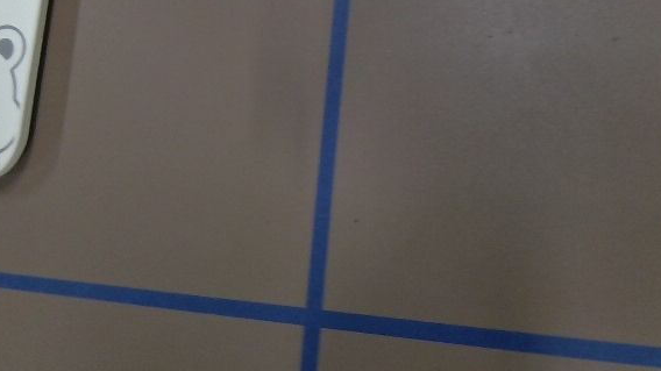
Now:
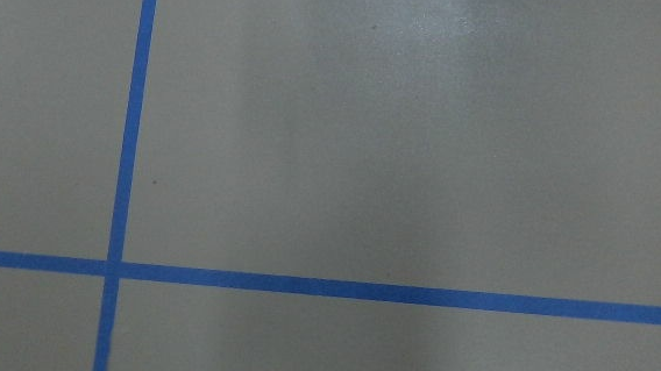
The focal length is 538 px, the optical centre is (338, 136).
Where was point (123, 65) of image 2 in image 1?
[313, 92]
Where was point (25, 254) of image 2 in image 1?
[215, 297]
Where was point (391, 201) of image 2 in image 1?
[641, 249]
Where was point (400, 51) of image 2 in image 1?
[642, 72]
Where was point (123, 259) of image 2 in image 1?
[324, 307]
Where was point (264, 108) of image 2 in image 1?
[478, 140]
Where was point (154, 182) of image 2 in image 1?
[354, 221]
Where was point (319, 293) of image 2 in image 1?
[557, 355]
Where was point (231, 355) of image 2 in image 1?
out of view
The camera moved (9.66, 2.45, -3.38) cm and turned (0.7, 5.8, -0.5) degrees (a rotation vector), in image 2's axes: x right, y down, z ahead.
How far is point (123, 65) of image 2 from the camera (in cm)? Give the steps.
Match in image 1: (313, 92)
Lens distortion: small
Without the rotation = (313, 92) rotated by (-0.7, -5.8, 0.5) degrees = (258, 98)
Parallax in x = 258 - 123 = 135 px
Pixels from centre = 258 - 338 = -80 px
Depth = (focal length * move right - pixels from centre * move ahead) / parallax = (538 * 9.66 - (-80) * (-3.38)) / 135 = (5197.08 - 270.4) / 135 = 4926.68 / 135 = 36.5 cm
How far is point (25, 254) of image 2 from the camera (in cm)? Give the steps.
Match in image 1: (215, 297)
Lens distortion: small
Without the rotation = (215, 297) rotated by (-0.7, -5.8, 0.5) degrees = (154, 308)
Parallax in x = 154 - 25 = 129 px
Pixels from centre = 154 - 338 = -184 px
Depth = (focal length * move right - pixels from centre * move ahead) / parallax = (538 * 9.66 - (-184) * (-3.38)) / 129 = (5197.08 - 621.92) / 129 = 4575.16 / 129 = 35.5 cm
